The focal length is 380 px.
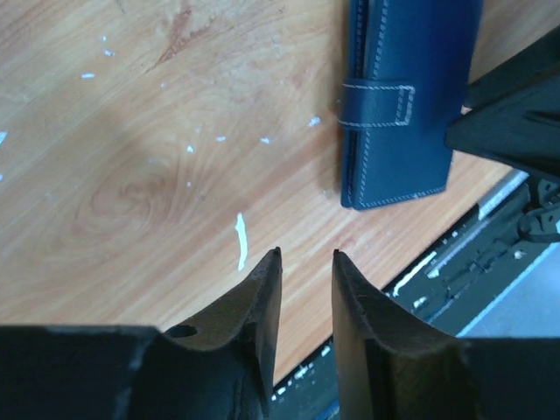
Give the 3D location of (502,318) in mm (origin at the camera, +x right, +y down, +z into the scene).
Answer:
(228, 112, 366)

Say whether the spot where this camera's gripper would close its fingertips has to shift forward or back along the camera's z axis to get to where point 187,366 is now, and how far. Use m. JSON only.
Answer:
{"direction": "back", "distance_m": 0.105}

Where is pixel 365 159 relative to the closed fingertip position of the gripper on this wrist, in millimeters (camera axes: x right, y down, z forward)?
(30, -43, 28)

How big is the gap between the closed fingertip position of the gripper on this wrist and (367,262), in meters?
0.109

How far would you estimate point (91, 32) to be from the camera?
0.443ft

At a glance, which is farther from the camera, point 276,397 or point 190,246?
point 276,397

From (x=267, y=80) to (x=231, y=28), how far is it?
2.5 cm

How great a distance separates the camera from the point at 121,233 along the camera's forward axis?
17.0cm

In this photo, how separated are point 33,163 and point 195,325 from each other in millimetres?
108

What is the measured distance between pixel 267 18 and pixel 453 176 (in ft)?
0.528

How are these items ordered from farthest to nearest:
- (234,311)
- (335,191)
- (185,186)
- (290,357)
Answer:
(290,357), (335,191), (185,186), (234,311)

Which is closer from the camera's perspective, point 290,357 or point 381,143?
point 381,143

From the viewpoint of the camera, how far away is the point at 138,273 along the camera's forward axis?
0.596 feet

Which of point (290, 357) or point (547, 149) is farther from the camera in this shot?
point (290, 357)

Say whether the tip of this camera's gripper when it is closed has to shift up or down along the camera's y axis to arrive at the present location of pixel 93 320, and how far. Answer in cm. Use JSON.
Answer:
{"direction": "down", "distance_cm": 3.3}

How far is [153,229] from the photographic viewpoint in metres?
0.175

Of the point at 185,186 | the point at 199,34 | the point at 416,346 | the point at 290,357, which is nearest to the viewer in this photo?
the point at 416,346

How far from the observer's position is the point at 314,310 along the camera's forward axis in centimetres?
24.4

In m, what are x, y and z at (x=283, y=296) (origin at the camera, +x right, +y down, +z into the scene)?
(0.003, 0.052, 0.227)

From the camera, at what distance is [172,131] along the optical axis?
160 millimetres

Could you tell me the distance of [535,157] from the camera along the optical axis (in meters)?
0.156

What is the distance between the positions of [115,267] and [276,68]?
11.4 centimetres

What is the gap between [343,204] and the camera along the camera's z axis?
0.645ft

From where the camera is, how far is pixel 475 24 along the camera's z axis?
7.01 inches

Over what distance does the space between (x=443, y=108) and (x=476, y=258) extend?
16.9 centimetres

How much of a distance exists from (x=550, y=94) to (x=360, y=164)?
8.2 centimetres

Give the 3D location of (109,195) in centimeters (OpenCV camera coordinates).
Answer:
(-7.0, -0.6, 16.1)
